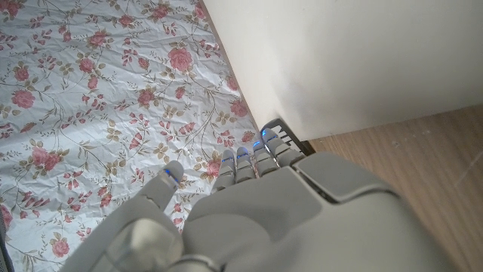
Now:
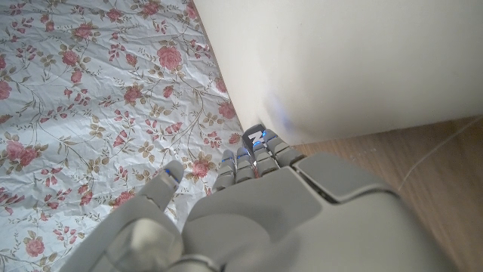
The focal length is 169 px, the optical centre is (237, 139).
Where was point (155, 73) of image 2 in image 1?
[167, 75]
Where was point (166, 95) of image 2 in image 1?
[178, 96]
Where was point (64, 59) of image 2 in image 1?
[81, 66]
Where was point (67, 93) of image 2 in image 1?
[85, 99]
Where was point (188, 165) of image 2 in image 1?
[202, 165]
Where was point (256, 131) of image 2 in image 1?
[274, 126]
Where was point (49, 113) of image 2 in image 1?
[69, 119]
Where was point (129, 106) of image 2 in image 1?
[143, 108]
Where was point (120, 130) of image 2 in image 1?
[135, 132]
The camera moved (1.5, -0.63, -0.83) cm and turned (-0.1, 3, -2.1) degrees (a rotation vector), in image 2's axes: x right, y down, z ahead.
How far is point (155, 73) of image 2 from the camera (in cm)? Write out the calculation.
Match in image 1: (167, 75)
Lens distortion: small, but non-square pixels can throw off triangulation
Estimated depth ~ 60.3 cm
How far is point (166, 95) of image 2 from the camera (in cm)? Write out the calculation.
Match in image 1: (178, 96)
Lens distortion: small
Without the rotation = (178, 96) rotated by (0.1, -3, 2.1) degrees = (170, 92)
Shift in x = 170 - 166 = 4 px, too small to triangulate
Estimated depth ~ 58.9 cm
